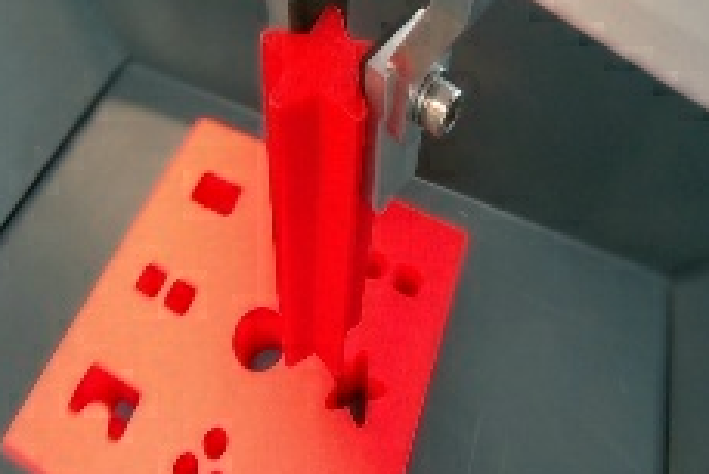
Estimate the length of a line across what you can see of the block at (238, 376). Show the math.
Actual size ≈ 22.7 cm
Endpoints: (85, 306), (406, 454)
Size in the image = √((406 − 85)² + (454 − 306)²) = 353 px
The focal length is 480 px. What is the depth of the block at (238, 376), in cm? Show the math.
Depth = focal length × actual size ÷ size in the image = 480 × 22.7 ÷ 353 = 30.9 cm
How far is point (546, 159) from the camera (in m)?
0.383
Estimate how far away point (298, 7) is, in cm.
12.8
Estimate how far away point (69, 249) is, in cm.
41.3
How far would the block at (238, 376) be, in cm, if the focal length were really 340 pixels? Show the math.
Depth = focal length × actual size ÷ size in the image = 340 × 22.7 ÷ 353 = 21.9 cm
